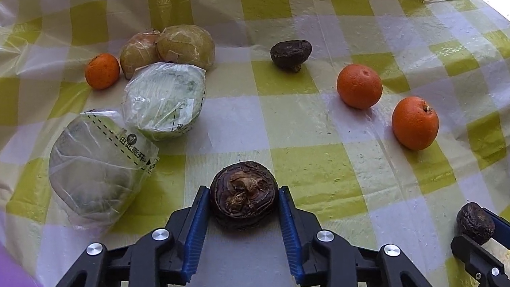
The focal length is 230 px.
Question: Measure the width of the dark wrinkled fruit at pixel (244, 189) from the image.
Answer: 3.4 cm

Question: The small orange at pixel (415, 120) — depth?
Answer: 13.8 cm

Question: Depth of the dark wrinkled fruit at pixel (244, 189) from the viewer?
Answer: 10.9 cm

